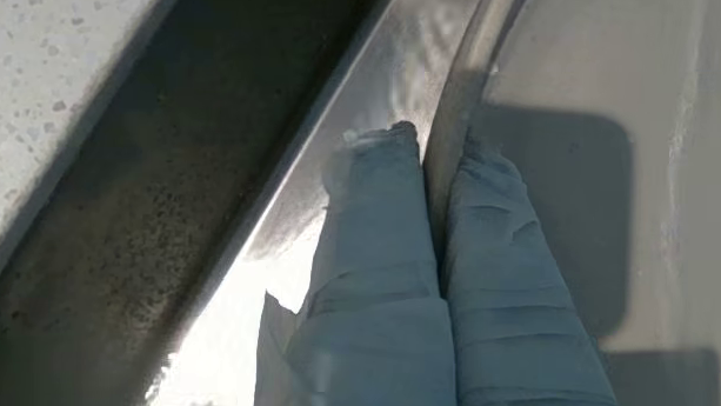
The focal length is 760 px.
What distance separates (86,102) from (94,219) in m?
0.056

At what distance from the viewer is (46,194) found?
25.2 cm

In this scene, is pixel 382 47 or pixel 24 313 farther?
pixel 382 47

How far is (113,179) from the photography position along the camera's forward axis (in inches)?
11.45

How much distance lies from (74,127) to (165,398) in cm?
23.7

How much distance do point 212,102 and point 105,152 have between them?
0.254 feet

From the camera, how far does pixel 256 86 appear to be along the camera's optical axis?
387mm

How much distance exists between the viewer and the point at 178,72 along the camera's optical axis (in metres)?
0.298

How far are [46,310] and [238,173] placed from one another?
0.514 feet

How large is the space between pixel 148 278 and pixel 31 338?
90mm

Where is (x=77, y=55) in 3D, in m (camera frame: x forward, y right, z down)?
(0.257, -0.097, -0.050)

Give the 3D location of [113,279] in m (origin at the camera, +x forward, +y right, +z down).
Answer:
(0.336, -0.110, 0.034)

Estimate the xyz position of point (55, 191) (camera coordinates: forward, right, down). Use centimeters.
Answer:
(25.7, -10.4, -0.4)

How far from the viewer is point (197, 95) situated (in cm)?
32.5

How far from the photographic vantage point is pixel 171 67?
290 mm

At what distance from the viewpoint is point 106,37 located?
25.9 cm

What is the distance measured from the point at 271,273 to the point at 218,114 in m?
0.138

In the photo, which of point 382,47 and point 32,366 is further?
point 382,47

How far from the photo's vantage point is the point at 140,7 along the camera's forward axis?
262 mm

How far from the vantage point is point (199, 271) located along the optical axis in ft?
1.471
